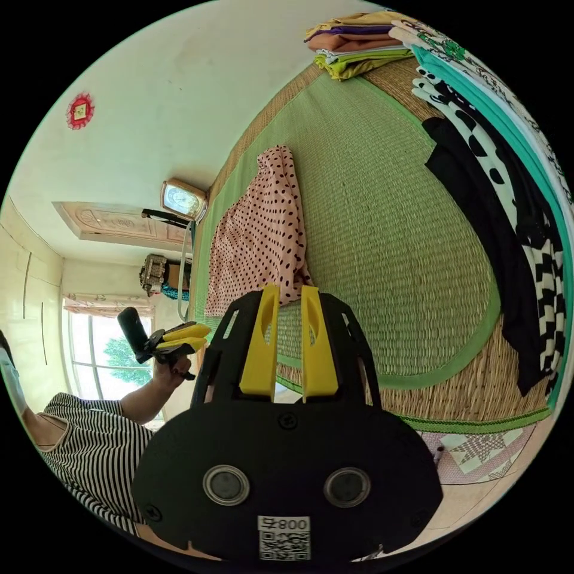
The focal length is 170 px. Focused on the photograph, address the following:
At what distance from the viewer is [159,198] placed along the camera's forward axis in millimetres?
962

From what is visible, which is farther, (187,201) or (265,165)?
(187,201)

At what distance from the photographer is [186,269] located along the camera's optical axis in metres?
2.336

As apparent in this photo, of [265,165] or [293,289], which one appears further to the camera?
[265,165]

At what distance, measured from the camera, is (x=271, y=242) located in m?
0.269

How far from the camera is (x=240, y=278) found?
1.225 ft

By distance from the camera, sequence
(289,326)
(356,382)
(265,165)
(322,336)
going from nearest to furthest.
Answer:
(356,382), (322,336), (289,326), (265,165)

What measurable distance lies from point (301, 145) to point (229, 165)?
0.646 m

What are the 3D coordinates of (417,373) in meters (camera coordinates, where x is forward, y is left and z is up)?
(0.104, -0.105, -0.066)

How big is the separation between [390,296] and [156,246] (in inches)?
101.98

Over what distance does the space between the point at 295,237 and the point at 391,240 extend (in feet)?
0.417

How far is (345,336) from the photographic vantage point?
8.0cm

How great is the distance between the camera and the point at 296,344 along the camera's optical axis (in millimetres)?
218

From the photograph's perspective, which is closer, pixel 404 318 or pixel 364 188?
pixel 404 318

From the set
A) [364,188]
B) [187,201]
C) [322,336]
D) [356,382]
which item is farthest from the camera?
[187,201]

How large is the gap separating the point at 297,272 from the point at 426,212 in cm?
16.3

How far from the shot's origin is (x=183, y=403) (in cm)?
248.6

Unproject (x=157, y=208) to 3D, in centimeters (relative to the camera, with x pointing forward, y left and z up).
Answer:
(106.4, 111.8, 71.0)

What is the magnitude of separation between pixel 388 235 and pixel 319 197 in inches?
4.82

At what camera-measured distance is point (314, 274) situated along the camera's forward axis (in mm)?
209

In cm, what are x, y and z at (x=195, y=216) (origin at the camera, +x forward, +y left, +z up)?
(113.6, 74.4, 59.6)

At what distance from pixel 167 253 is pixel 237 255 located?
7.601ft

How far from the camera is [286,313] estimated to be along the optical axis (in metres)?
0.239
